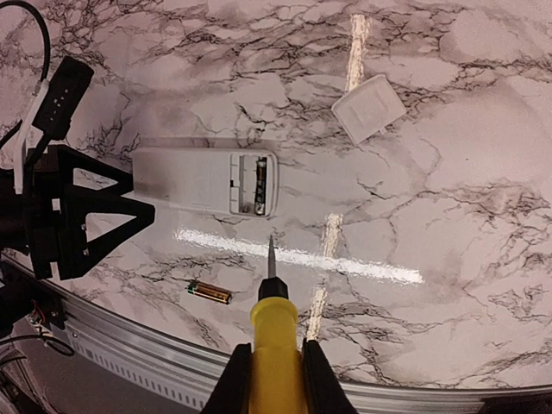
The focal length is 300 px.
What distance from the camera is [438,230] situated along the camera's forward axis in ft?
0.70

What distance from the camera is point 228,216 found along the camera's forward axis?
255mm

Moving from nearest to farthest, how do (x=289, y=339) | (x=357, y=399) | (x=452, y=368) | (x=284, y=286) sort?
(x=289, y=339)
(x=284, y=286)
(x=452, y=368)
(x=357, y=399)

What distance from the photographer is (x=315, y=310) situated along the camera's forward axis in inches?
10.07

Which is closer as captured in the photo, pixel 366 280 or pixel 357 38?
pixel 357 38

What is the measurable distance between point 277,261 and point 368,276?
79 millimetres

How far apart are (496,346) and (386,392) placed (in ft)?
0.41

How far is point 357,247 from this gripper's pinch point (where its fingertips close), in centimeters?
15.7

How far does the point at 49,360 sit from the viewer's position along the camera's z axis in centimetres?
43.4

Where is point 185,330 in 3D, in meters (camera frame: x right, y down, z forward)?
(-0.093, 0.140, 0.301)

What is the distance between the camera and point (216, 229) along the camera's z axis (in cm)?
26.2

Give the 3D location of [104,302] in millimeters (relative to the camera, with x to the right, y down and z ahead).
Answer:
(-211, 125, 329)

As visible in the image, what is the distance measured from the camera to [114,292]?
31.9cm

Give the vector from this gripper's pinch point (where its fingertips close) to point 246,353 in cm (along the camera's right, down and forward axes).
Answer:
(-0.9, -0.6, -1.1)

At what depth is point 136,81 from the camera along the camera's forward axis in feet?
0.82

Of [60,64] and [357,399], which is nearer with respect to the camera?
[60,64]

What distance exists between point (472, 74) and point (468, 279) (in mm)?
171

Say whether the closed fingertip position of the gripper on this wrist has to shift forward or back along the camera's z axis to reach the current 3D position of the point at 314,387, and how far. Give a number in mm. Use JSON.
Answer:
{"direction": "back", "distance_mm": 28}

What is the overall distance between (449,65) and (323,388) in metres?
0.23

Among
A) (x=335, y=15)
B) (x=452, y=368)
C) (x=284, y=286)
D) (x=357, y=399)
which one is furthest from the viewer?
(x=357, y=399)

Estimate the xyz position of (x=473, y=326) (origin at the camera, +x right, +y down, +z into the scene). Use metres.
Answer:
(0.194, 0.116, 0.221)

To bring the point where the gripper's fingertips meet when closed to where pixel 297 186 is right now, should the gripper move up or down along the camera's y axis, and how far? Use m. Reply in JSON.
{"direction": "up", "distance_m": 0.065}

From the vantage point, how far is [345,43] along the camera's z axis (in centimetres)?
20.0

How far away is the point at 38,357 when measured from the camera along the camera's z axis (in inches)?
17.79

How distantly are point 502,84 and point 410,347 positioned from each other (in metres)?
0.25

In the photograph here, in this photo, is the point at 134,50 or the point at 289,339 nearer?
the point at 289,339

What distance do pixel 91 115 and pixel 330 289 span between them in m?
0.30
